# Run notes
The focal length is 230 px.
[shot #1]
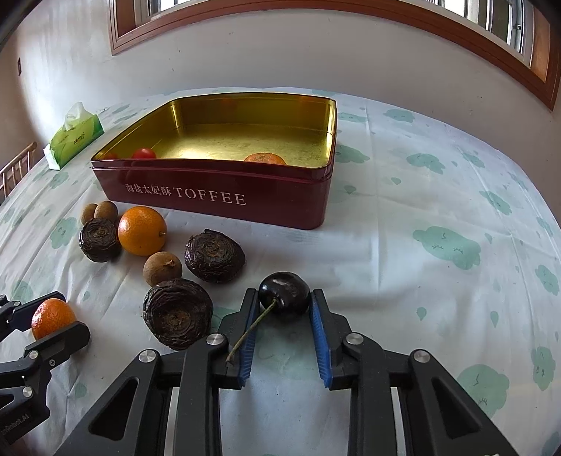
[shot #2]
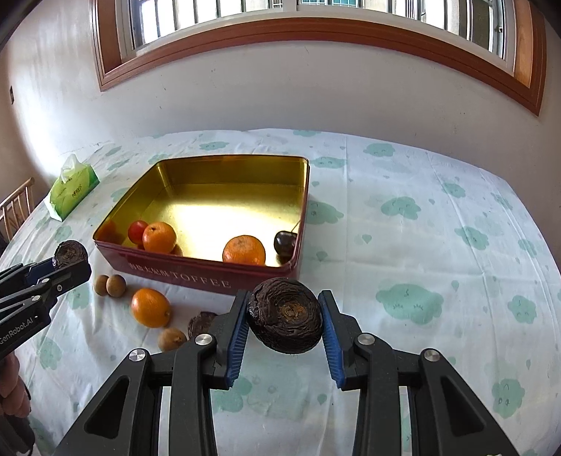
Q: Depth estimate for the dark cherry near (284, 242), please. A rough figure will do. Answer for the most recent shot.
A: Estimated at 22 cm.
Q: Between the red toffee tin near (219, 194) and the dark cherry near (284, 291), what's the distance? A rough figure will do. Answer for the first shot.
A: The distance is about 9 cm.
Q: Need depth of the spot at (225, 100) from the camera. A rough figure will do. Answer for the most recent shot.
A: It's about 58 cm away.
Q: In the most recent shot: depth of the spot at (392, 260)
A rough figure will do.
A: The spot at (392, 260) sits about 22 cm away.
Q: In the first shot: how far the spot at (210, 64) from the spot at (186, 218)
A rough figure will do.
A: approx 62 cm
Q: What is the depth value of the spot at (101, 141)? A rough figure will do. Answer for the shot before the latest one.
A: I'd estimate 33 cm.
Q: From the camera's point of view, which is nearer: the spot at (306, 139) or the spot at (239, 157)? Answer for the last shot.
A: The spot at (239, 157) is closer to the camera.
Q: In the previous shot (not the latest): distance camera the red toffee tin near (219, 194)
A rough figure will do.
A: About 16 cm.
